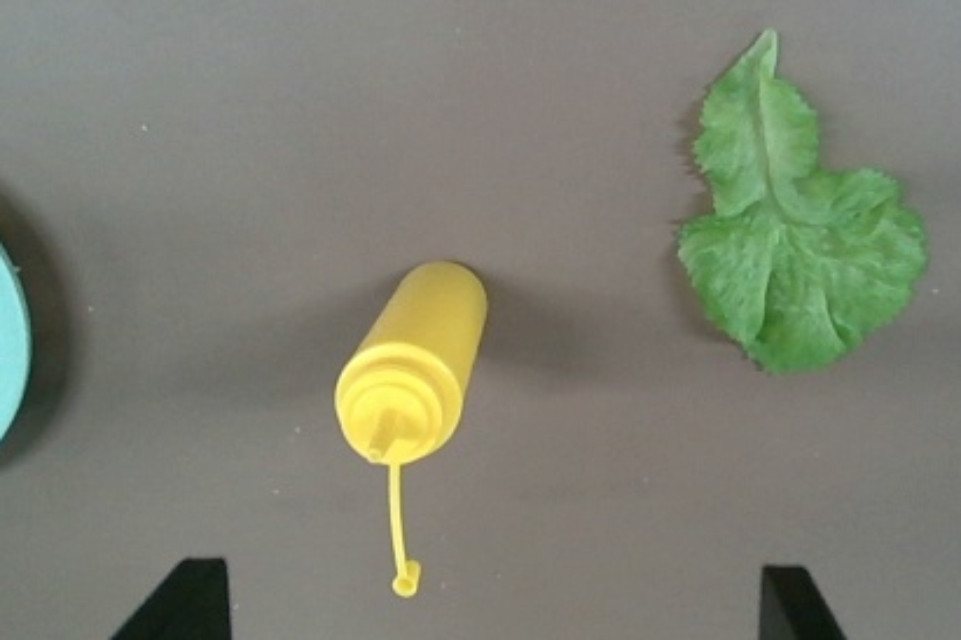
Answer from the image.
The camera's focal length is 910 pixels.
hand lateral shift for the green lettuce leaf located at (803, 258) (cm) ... right by 13.6
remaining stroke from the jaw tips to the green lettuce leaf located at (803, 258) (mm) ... 299
